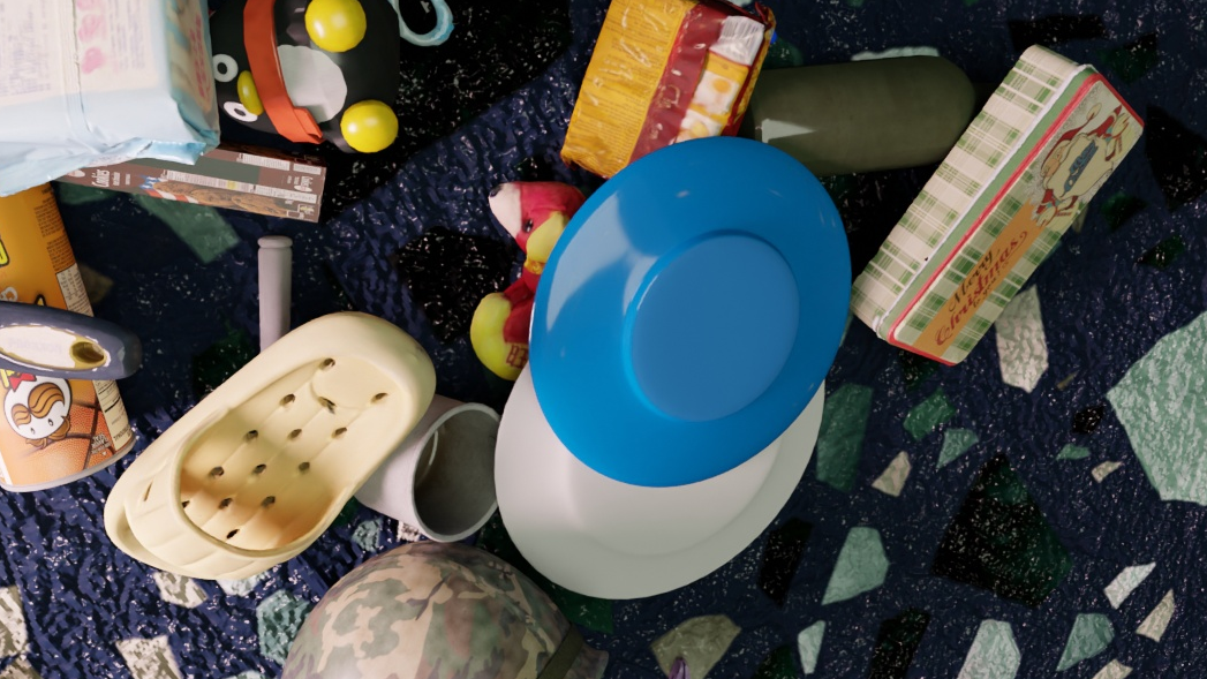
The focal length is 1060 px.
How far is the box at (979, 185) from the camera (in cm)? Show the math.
Endpoints: (1096, 71), (890, 344)
Real span ≈ 22.3 cm
Apparent span = sqrt((1096 - 890)^2 + (344 - 71)^2) = 342 px
Depth = focal length * real span / apparent span = 1060 * 22.3 / 342 = 69.1 cm
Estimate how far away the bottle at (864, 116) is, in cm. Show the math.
Endpoints: (745, 123), (986, 97)
Real span ≈ 15.6 cm
Apparent span = sqrt((986 - 745)^2 + (123 - 97)^2) = 242 px
Depth = focal length * real span / apparent span = 1060 * 15.6 / 242 = 68.3 cm
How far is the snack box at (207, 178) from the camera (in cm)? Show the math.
Endpoints: (59, 180), (318, 219)
Real span ≈ 14.9 cm
Apparent span = sqrt((318 - 59)^2 + (219 - 180)^2) = 262 px
Depth = focal length * real span / apparent span = 1060 * 14.9 / 262 = 60.3 cm
